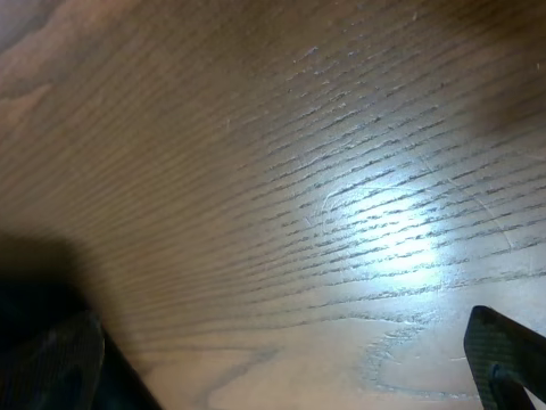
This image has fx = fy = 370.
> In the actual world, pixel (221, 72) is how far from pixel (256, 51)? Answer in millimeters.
17
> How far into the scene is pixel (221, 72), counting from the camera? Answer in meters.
0.15
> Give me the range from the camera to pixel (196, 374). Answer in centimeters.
25
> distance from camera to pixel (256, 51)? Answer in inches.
5
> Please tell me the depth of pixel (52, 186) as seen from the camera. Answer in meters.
0.21
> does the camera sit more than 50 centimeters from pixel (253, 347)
No.
